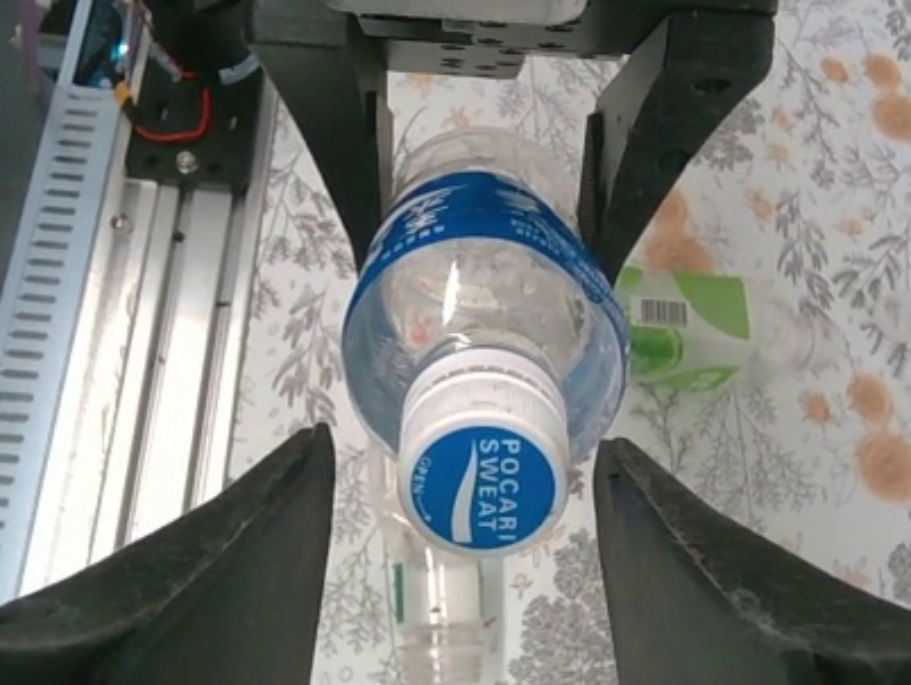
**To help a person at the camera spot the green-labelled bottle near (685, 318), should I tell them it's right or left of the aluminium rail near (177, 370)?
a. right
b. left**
a

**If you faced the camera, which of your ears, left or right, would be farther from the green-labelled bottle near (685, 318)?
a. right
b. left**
a

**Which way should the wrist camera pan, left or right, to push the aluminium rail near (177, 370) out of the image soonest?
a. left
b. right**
b

